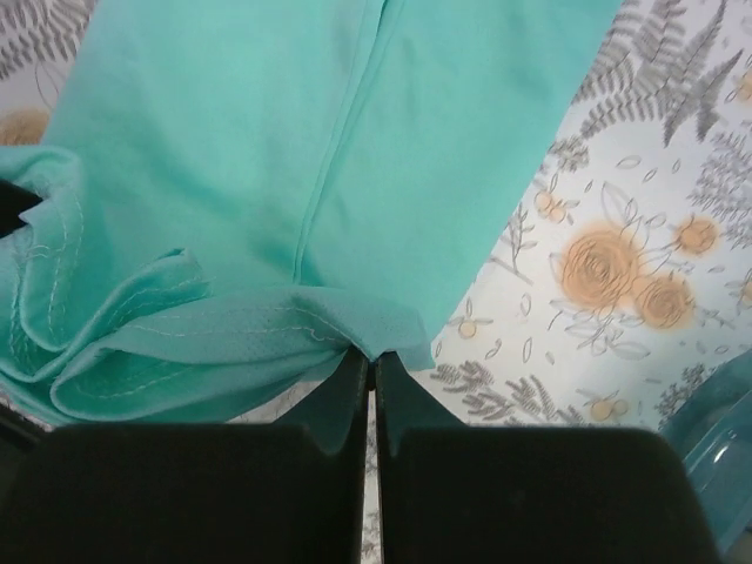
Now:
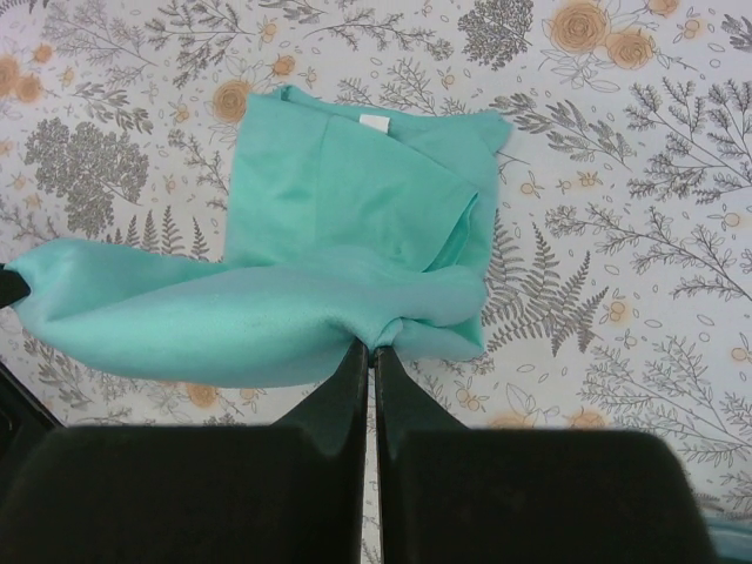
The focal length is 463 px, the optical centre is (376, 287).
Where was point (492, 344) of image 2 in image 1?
[589, 128]
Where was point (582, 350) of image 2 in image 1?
[700, 139]
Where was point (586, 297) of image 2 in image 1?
[714, 65]
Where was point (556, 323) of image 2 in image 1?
[672, 100]
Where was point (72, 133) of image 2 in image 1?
out of view
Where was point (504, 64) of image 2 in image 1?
out of view
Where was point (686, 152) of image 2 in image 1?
out of view
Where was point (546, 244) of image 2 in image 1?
out of view
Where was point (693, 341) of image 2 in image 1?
out of view
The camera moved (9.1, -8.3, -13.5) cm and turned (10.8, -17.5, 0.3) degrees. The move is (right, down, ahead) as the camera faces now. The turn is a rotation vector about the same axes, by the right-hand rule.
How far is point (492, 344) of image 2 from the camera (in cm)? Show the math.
Match in image 1: (589, 128)
Lens distortion: small
With the camera's turn undone = (589, 128) rotated by (-10.8, 17.5, -0.3) degrees = (777, 196)
Disparity in x = 777 - 492 = 285 px
Pixels from centre = 777 - 376 = 401 px
Depth = (focal length × move right - pixels from centre × move ahead) / disparity = (463 × 9.1 - 401 × (-13.5)) / 285 = (4213.3 - (-5413.5)) / 285 = 9626.8 / 285 = 33.8 cm
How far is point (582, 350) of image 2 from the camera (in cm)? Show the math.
Match in image 1: (700, 139)
Lens distortion: small
With the camera's turn undone = (700, 139) rotated by (-10.8, 17.5, -0.3) degrees = (949, 196)
Disparity in x = 949 - 582 = 367 px
Pixels from centre = 949 - 376 = 573 px
Depth = (focal length × move right - pixels from centre × move ahead) / disparity = (463 × 9.1 - 573 × (-13.5)) / 367 = (4213.3 - (-7735.5)) / 367 = 11948.8 / 367 = 32.6 cm
